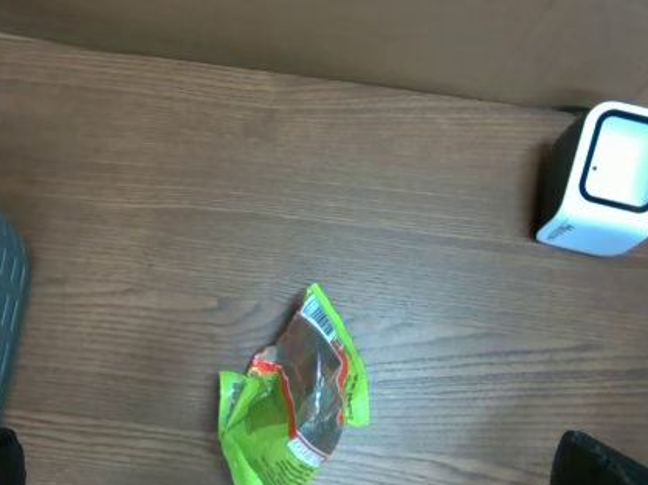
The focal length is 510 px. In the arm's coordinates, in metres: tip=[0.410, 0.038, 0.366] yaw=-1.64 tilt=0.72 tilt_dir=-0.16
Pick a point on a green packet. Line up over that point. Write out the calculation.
Green packet: at (290, 402)
Going straight down, the gripper lands at: (249, 426)
Gap right in the picture: about 0.032 m
Gap up in the picture: about 0.019 m
Picture right, in the arm's axes = (cos(yaw), sin(yaw)) = (cos(-1.64), sin(-1.64)) = (-0.069, -0.998)
Picture up, in the arm's axes = (-sin(yaw), cos(yaw)) = (0.998, -0.069)
Move = gap right * picture right + gap up * picture up = 0.032 * (-0.069, -0.998) + 0.019 * (0.998, -0.069) = (0.017, -0.033) m
Target = tip + move = (0.410, 0.038) + (0.017, -0.033) = (0.427, 0.005) m
Length of the move = sqrt(0.017^2 + (-0.033)^2) = 0.037 m
Lined up before moving (within 0.02 m)? 0.037 >= 0.02, so no
